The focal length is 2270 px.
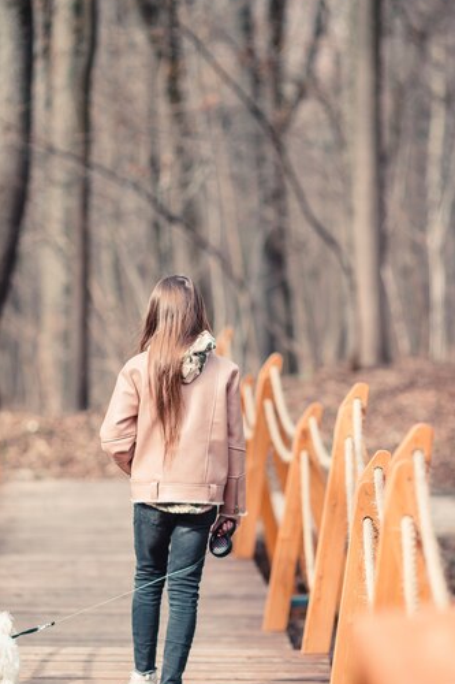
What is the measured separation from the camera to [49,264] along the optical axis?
31.4 metres

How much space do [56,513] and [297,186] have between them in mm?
14252

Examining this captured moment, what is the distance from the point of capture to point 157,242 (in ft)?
131

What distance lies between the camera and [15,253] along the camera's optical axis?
25.2 metres

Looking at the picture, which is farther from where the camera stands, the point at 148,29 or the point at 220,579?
the point at 148,29

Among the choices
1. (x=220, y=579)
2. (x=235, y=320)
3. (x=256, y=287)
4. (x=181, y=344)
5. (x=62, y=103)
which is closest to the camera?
(x=181, y=344)

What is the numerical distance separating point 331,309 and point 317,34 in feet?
94.6

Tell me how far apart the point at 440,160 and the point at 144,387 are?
39.1 metres

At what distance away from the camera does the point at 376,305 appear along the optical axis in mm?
28458

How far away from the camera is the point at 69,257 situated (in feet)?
94.8

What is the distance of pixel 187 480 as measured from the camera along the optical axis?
869 centimetres

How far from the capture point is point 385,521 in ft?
21.7

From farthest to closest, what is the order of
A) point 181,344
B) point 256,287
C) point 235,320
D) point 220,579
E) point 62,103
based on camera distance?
point 235,320, point 256,287, point 62,103, point 220,579, point 181,344

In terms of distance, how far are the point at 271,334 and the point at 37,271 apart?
79.7 feet

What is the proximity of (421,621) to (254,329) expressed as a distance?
35655mm

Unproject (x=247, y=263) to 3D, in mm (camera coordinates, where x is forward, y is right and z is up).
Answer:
(59695, 538, 2062)

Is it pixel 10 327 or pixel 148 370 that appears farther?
pixel 10 327

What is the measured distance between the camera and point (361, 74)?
94.3ft

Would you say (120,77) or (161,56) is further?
(120,77)

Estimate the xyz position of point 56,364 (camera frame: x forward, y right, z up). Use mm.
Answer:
(30228, -2272, -300)

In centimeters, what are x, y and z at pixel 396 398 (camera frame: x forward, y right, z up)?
(2592, 193, -65)

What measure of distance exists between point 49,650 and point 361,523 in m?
3.10

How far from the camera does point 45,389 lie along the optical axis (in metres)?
33.3
